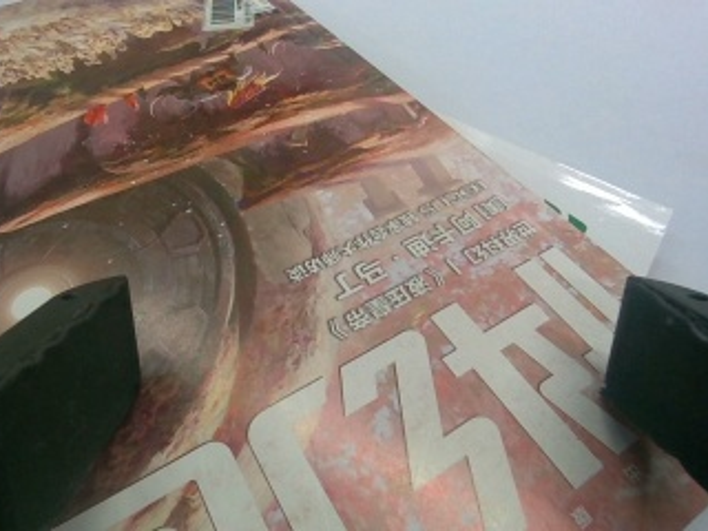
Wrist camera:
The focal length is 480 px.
- How far off is pixel (189, 397) from whoever took this picture? Use a full sentence.
- From the viewpoint of this photo, pixel (189, 397) is 3.6 inches away.
- Is pixel (363, 290) less than 2 inches from the camera? True or false?
- False
- Estimate how far from the lens pixel (332, 200) is. Use a full sentence.
- The z-distance from the camera to pixel (332, 200) is 5.0 inches.
- Looking at this photo, what's the depth of pixel (228, 171)? Use a full sentence.
- Looking through the camera, pixel (228, 171) is about 5.2 inches away.
- Camera distance of pixel (467, 60)? Use a full sentence.
- Looking through the camera, pixel (467, 60) is about 8.5 inches away.
- Depth estimate for pixel (483, 324), please. Use a full sentence.
- As far as I can tell, pixel (483, 324) is 4.1 inches from the camera.
- In this picture, how far from the camera is pixel (600, 195)? Use a full sentence.
- Pixel (600, 195) sits 5.5 inches from the camera.
- Find the distance between pixel (600, 195) and pixel (189, 397). Tell me briefly.
- Straight-line distance, pixel (600, 195) to pixel (189, 397): 4.8 inches.
